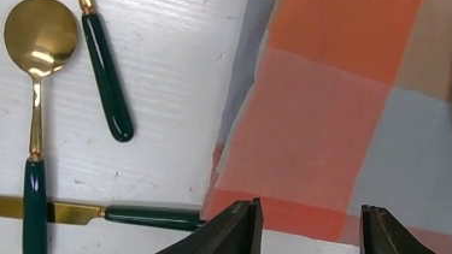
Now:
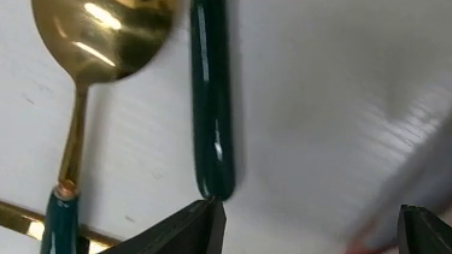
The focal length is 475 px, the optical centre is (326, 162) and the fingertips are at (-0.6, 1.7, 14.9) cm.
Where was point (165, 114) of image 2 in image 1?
[85, 97]
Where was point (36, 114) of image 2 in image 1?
[10, 120]
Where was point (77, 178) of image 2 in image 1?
[41, 148]
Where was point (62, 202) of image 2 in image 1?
[33, 164]
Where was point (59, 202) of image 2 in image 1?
[32, 164]
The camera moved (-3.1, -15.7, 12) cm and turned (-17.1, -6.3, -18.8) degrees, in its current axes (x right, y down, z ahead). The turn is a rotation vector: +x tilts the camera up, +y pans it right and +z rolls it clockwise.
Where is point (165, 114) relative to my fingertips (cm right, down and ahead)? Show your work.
Same point in image 1: (85, 97)
Lens distortion: small
Corrected for the turn = (85, 97) rotated by (17.1, 6.3, 18.8) degrees = (183, -123)
Parallax in y = -123 - 114 = -237 px
Pixels from centre = -123 - 162 = -285 px
Depth = (focal length × move down - pixels from centre × move ahead) / parallax = (475 × (-15.7) - (-285) × 12) / (-237) = (-7457.5 - (-3420)) / (-237) = -4037.5 / (-237) = 17.0 cm
Right of the camera = (x - centre x) × depth / focal length = (165 - 326) × 17.0 / 475 = -5.8 cm
Down from the camera = (y - centre y) × depth / focal length = (114 - 162) × 17.0 / 475 = -1.7 cm
From the fingertips = (right, down, depth) - fingertips = (-5.8, -1.7, 17.0) - (-0.6, 1.7, 14.9) = (-5.2, -3.4, 2.1) cm
Would the fingertips close on that exact spot? no
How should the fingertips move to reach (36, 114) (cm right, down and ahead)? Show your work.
Same point in image 1: (10, 120)
Lens distortion: small
Corrected for the turn = (10, 120) rotated by (17.1, 6.3, 18.8) degrees = (106, -120)
Parallax in y = -120 - 114 = -234 px
Pixels from centre = -120 - 162 = -282 px
Depth = (focal length × move down - pixels from centre × move ahead) / parallax = (475 × (-15.7) - (-282) × 12) / (-234) = (-7457.5 - (-3384)) / (-234) = -4073.5 / (-234) = 17.4 cm
Right of the camera = (x - centre x) × depth / focal length = (36 - 326) × 17.4 / 475 = -10.6 cm
Down from the camera = (y - centre y) × depth / focal length = (114 - 162) × 17.4 / 475 = -1.8 cm
From the fingertips = (right, down, depth) - fingertips = (-10.6, -1.8, 17.4) - (-0.6, 1.7, 14.9) = (-10.0, -3.5, 2.5) cm
Would the fingertips close on that exact spot? no
